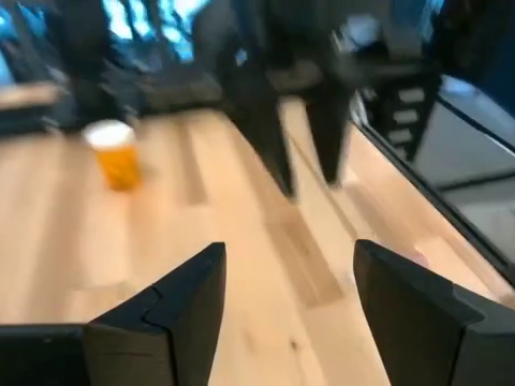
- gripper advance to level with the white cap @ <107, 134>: 0.27 metres
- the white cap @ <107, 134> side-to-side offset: 0.17 metres left
